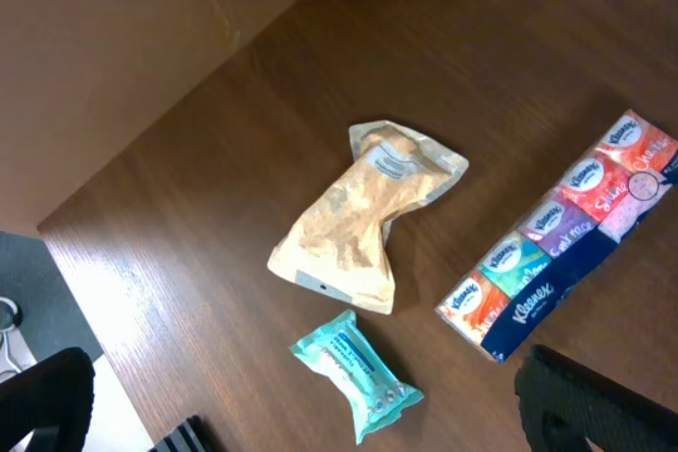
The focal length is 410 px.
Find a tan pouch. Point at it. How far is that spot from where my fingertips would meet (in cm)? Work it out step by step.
Where the fingertips would meet: at (317, 371), depth ~ 9.5 cm
Tan pouch: at (329, 258), depth ~ 44.7 cm
Forward = object depth - fingertip depth = 44.7 - 9.5 = 35.2 cm
Right of the fingertips ~ 1.0 cm
Down from the fingertips ~ 0.0 cm
Distance = sqrt(forward**2 + right**2 + down**2) = sqrt(35.2**2 + 1.0**2 + 0.0**2) = 35.2 cm
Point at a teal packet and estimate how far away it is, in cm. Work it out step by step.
Pixel: (333, 350)
Opposite edges: (323, 325), (392, 422)
Size in the image = sqrt((392 - 323)**2 + (422 - 325)**2) = 119 px
Physical size ~ 11.5 cm
Depth = focal length * physical size / size in the image = 410 * 11.5 / 119 = 39.6 cm
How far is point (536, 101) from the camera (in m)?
0.463
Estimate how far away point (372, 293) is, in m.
0.436
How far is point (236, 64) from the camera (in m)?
0.567
